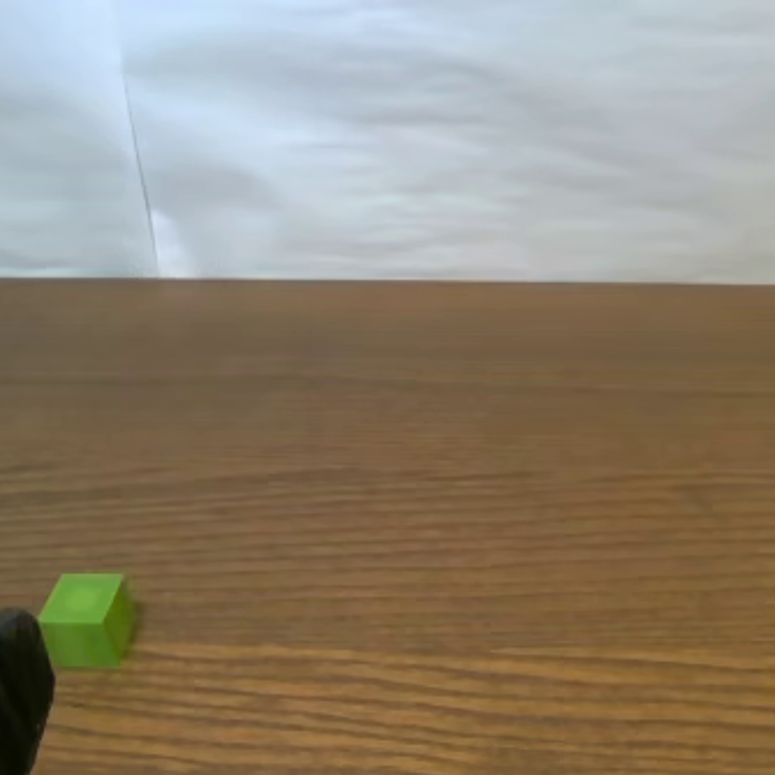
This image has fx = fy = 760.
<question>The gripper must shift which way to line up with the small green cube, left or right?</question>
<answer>Left</answer>
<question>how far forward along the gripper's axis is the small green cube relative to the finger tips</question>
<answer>Approx. 144 millimeters</answer>
